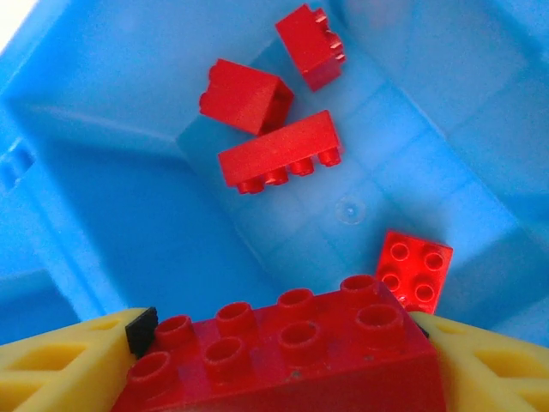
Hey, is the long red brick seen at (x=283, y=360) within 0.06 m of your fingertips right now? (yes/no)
Yes.
